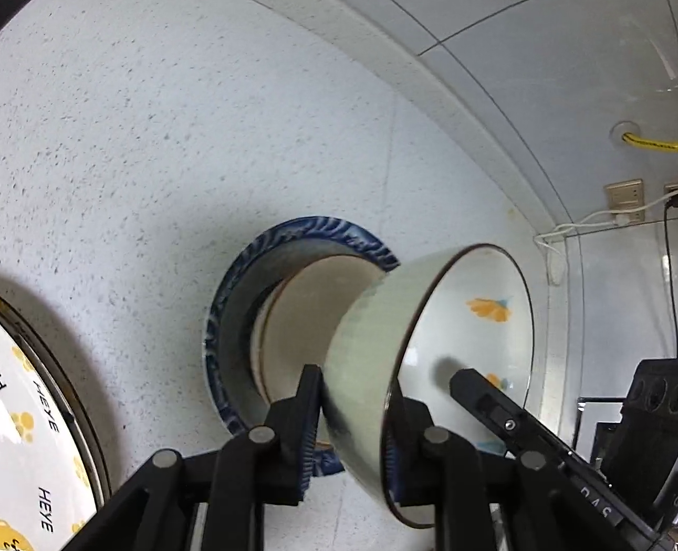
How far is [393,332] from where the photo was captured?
10.2cm

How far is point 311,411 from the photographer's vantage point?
0.105 m

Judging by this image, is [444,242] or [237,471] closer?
[237,471]

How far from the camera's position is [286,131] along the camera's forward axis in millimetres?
277

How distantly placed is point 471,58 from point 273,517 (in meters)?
0.562

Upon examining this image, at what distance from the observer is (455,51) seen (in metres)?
0.334

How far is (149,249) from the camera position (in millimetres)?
194

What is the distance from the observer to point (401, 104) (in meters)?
0.396

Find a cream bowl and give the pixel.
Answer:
(313, 313)

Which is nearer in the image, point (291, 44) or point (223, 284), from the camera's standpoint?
point (223, 284)

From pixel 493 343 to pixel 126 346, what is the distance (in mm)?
231

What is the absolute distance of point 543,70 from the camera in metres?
0.307

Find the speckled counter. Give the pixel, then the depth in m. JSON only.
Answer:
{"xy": [144, 144], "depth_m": 0.197}

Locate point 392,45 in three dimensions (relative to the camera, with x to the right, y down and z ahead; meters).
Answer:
(0.066, -0.301, 0.340)

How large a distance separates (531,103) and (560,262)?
477 millimetres

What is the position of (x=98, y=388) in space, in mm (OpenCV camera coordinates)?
(-157, 71, 157)

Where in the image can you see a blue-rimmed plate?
(228, 303)

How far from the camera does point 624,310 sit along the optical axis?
527 millimetres

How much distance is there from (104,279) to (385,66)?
412 mm

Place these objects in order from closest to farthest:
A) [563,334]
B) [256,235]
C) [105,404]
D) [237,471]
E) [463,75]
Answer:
[237,471], [105,404], [256,235], [463,75], [563,334]
